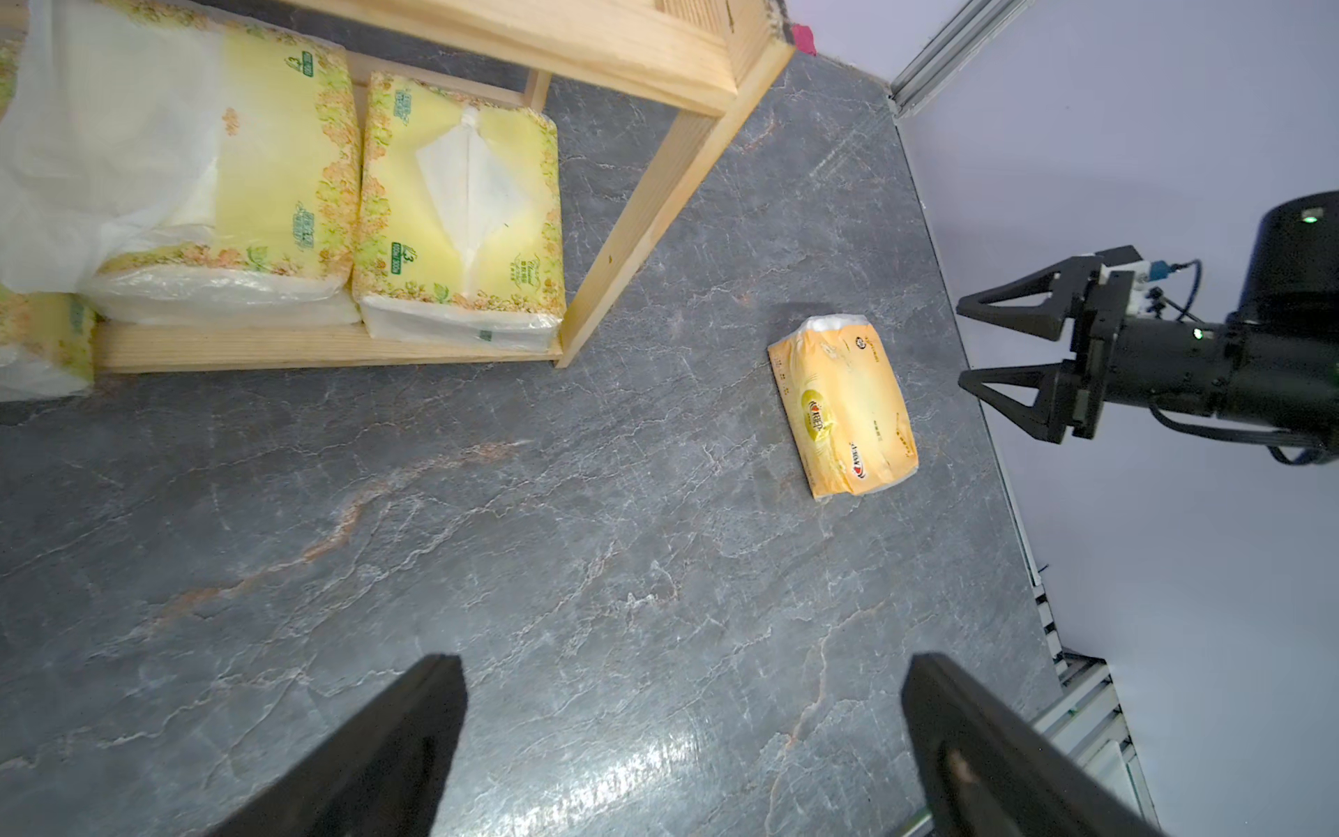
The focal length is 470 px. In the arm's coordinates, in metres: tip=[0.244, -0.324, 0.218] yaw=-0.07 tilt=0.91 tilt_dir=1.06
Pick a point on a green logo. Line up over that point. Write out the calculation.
Green logo: at (304, 222)
Where the gripper would land: (501, 618)
Gap right in the picture ≈ -0.113 m
Gap up in the picture ≈ 0.161 m
Picture right, in the arm's axes = (cos(yaw), sin(yaw)) = (cos(-0.07), sin(-0.07)) = (0.998, -0.070)
Picture up, in the arm's axes = (-sin(yaw), cos(yaw)) = (0.070, 0.998)
Move = gap right × picture right + gap up × picture up = -0.113 × (0.998, -0.070) + 0.161 × (0.070, 0.998) = (-0.102, 0.169) m
New position = tip + move = (0.244, -0.324) + (-0.102, 0.169) = (0.142, -0.155) m
Distance to move = √((-0.102)² + 0.169²) = 0.197 m
Lined up to begin with (within 0.02 m)? 0.197 ≥ 0.02, so no
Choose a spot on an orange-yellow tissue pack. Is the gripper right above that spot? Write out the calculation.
Orange-yellow tissue pack: at (844, 402)
Where the gripper would land: (501, 618)
Gap right in the picture ≈ 0.230 m
Gap up in the picture ≈ 0.140 m
Picture right, in the arm's axes = (cos(yaw), sin(yaw)) = (cos(-0.07), sin(-0.07)) = (0.998, -0.070)
Picture up, in the arm's axes = (-sin(yaw), cos(yaw)) = (0.070, 0.998)
Move = gap right × picture right + gap up × picture up = 0.230 × (0.998, -0.070) + 0.140 × (0.070, 0.998) = (0.239, 0.124) m
New position = tip + move = (0.244, -0.324) + (0.239, 0.124) = (0.483, -0.200) m
Distance to move = √(0.239² + 0.124²) = 0.269 m
Lined up (within 0.02 m)? 0.269 ≥ 0.02, so no
